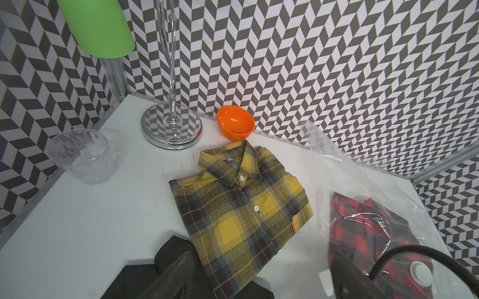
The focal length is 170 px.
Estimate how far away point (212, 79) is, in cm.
45.4
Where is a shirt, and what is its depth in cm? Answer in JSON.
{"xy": [243, 206], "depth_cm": 36.4}
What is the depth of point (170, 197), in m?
0.366
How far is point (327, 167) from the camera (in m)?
0.601
